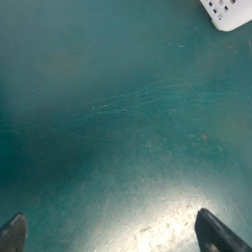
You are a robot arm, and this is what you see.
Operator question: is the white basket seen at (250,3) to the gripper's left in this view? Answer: no
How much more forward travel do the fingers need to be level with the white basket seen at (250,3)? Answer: Close to 15.0cm.
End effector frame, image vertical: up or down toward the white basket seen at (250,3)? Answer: Go up.
